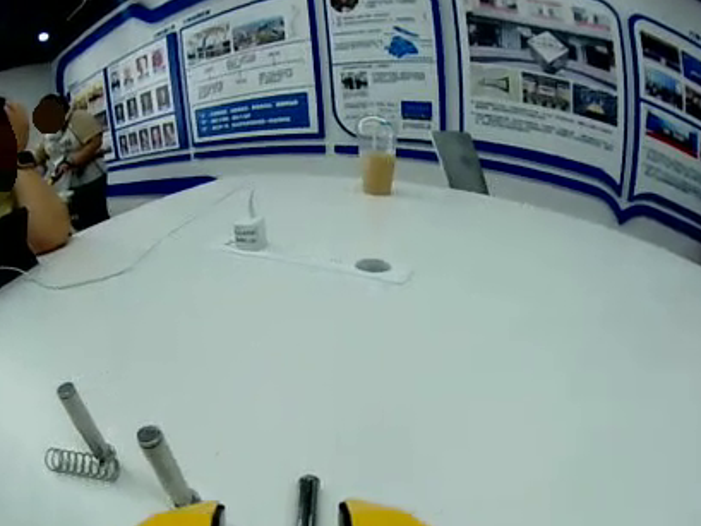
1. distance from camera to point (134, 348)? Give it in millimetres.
265 mm.
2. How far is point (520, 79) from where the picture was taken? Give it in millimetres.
1620 mm.
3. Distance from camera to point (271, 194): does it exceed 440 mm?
Yes.
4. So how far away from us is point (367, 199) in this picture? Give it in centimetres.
76.6 cm.
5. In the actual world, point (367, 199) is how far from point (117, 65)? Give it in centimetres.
344.9 cm.
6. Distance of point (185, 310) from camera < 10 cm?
No.
